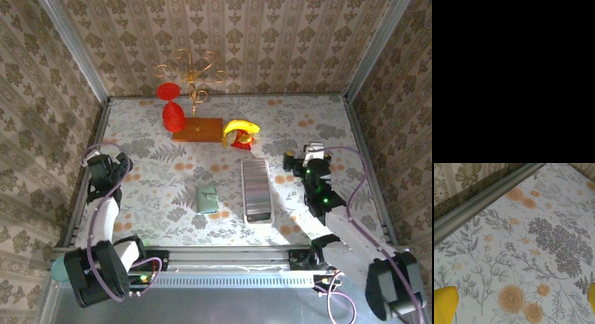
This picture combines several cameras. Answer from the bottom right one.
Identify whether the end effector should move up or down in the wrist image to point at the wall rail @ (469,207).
up

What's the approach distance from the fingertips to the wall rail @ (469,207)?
190 millimetres

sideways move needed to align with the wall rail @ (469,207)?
102 millimetres left

